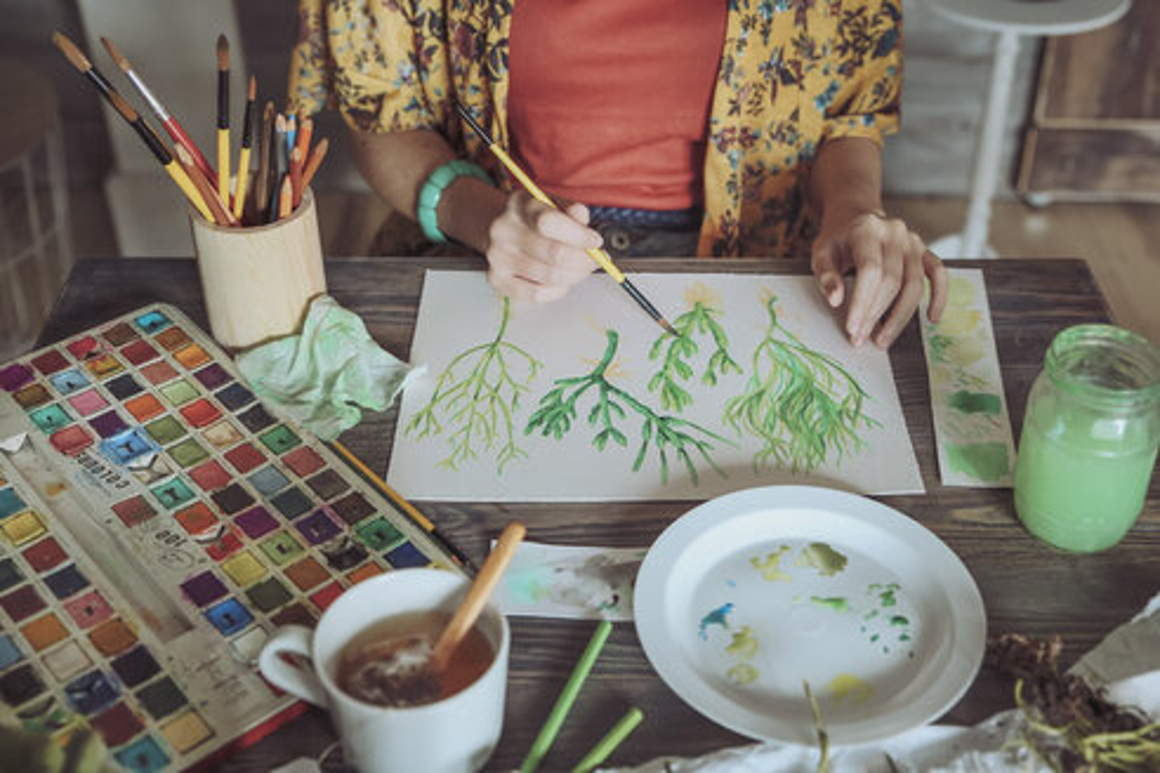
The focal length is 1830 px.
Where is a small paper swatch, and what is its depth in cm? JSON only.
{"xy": [967, 387], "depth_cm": 110.6}
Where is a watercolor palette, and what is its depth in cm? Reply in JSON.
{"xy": [809, 616], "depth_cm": 96.1}
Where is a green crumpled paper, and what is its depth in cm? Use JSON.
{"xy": [324, 371], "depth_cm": 110.2}
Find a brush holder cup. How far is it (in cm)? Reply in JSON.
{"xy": [260, 276], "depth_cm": 109.2}
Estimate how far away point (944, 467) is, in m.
1.048
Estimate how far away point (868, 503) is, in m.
1.007
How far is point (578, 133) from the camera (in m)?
1.361
